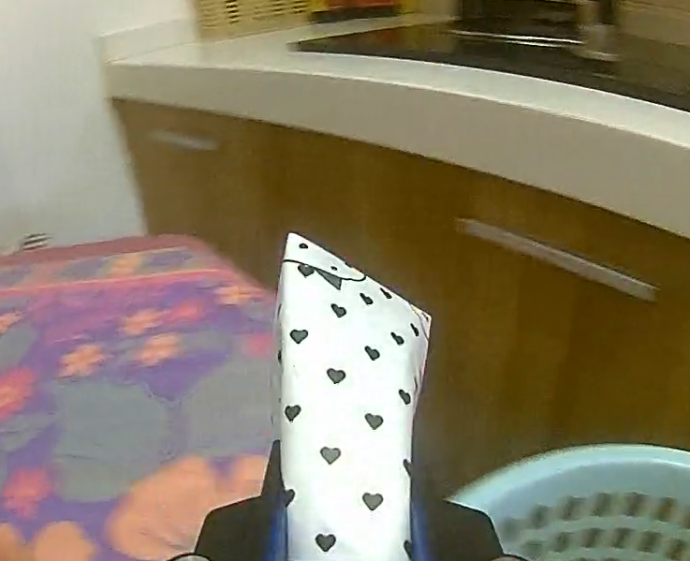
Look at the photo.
Q1. Answer this for the image: the point at <72, 192> closer to the camera than the point at <531, 41>?
A1. No

Q2. Roughly how far is the point at <137, 155> from the point at <512, 317> in the actual scene?
A2. 24.3 inches

Q3. What's the depth to the point at <607, 547>?
A3. 12.2 inches

Q4. Which sits in front relative to the camera, the point at <184, 393> or the point at <183, 88>?
A4. The point at <184, 393>

Q5. The point at <137, 155> — depth?
A5. 31.6 inches

Q6. What depth would a depth sensor at the camera report for the point at <512, 317>?
A6. 16.3 inches

